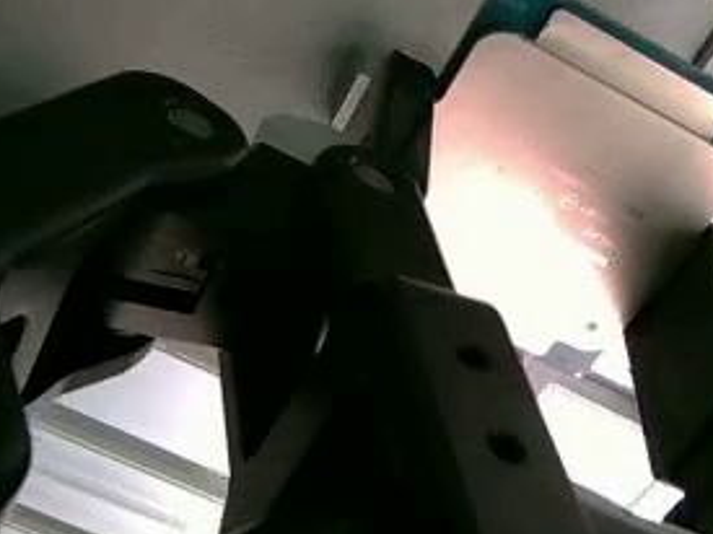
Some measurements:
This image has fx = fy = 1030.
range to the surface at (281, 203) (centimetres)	11.3
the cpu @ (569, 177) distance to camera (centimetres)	14.2
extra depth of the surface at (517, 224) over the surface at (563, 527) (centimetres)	7.1
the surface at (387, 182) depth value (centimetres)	11.4
